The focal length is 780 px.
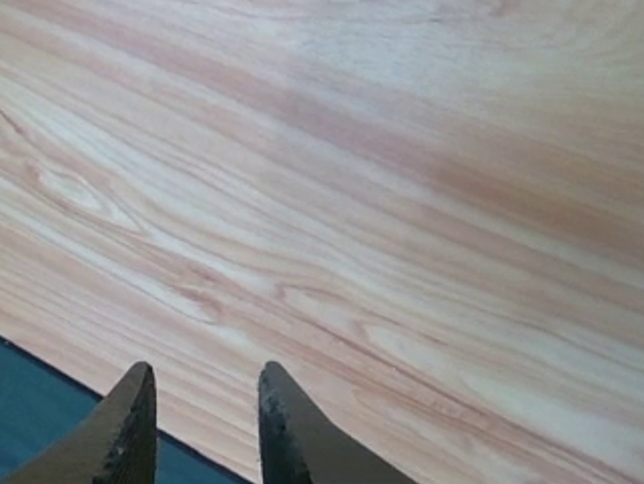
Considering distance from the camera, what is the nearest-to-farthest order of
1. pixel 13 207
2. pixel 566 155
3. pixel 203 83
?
pixel 566 155, pixel 203 83, pixel 13 207

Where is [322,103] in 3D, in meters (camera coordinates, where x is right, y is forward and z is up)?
(0.000, 0.194, 0.034)

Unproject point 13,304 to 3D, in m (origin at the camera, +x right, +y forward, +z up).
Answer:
(-0.112, 0.271, -0.023)

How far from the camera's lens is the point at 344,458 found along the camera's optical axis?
0.314 ft

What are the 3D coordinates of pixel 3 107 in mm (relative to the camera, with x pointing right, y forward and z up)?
(-101, 238, 43)

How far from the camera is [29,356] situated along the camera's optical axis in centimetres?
27.8

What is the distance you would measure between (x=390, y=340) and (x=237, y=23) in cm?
9.1

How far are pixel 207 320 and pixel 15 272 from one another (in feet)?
0.264

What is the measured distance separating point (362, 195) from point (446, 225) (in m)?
0.022

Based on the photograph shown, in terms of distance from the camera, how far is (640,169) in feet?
0.561

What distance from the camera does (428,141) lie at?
0.187m

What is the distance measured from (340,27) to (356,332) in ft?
0.263

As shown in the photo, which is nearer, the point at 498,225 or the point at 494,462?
the point at 498,225

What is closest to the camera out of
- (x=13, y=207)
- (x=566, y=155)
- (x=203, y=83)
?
(x=566, y=155)

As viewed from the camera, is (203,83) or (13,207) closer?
(203,83)

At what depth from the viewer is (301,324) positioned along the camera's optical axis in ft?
0.726

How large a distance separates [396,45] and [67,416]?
0.183 meters

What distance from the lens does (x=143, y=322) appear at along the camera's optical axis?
0.247 meters

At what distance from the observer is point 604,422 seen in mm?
195

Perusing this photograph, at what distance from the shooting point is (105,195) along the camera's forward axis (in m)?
0.234

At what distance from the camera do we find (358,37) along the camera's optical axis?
0.606ft

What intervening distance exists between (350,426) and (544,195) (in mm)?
89
